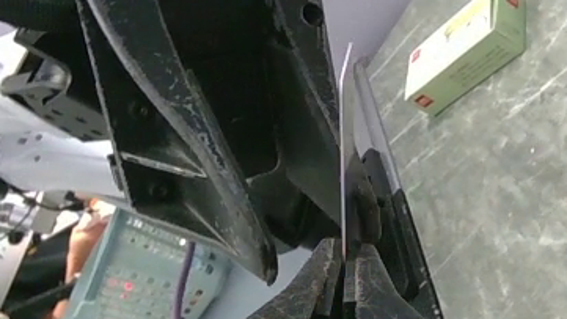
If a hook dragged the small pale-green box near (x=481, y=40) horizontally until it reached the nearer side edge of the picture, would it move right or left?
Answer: Right.
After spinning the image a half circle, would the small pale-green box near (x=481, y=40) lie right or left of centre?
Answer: Left.
